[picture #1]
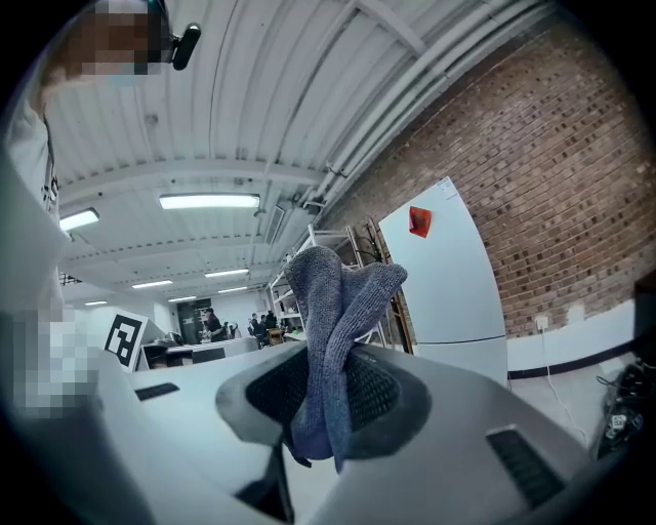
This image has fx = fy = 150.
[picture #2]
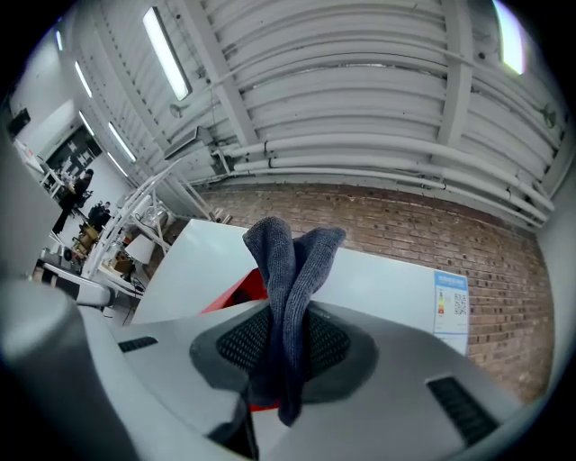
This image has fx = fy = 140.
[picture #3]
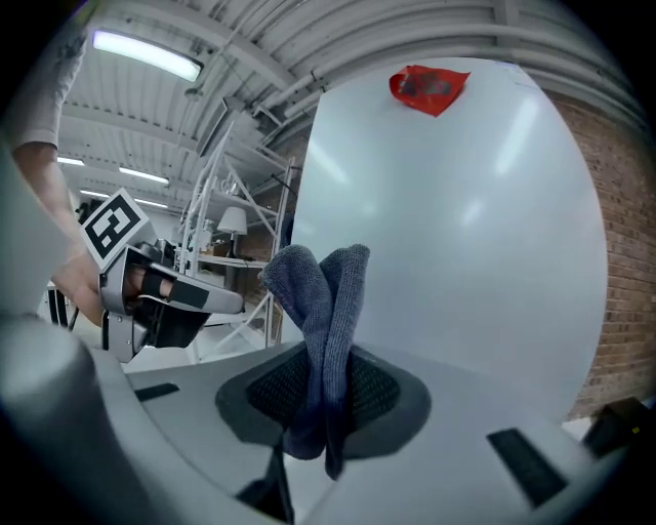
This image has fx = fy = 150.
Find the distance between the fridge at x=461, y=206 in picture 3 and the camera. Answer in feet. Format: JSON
{"answer_ft": 0.5}
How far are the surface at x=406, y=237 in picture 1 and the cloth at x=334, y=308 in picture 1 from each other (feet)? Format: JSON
{"answer_ft": 3.0}
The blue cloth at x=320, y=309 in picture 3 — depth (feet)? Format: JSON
{"answer_ft": 0.3}
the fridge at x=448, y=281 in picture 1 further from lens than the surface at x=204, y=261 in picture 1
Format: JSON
{"answer": false}
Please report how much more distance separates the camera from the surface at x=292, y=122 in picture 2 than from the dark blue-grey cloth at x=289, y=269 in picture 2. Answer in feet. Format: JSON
{"answer_ft": 3.5}
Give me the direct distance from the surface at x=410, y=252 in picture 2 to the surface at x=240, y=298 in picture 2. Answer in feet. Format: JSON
{"answer_ft": 3.2}
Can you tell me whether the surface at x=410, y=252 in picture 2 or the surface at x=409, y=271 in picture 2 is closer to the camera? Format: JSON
{"answer": "surface at x=409, y=271 in picture 2"}
